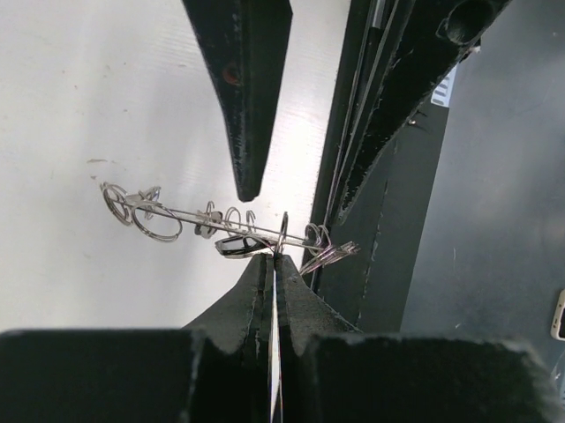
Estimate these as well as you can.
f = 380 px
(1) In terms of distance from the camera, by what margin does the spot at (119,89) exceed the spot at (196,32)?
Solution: about 27.7cm
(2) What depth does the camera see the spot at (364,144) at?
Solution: about 10.6cm
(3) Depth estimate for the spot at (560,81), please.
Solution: about 54.5cm
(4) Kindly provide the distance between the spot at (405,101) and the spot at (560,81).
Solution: about 60.2cm
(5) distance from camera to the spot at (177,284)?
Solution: about 40.7cm
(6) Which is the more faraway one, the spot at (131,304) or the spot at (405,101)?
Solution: the spot at (131,304)
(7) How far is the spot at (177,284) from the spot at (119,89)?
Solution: about 20.5cm
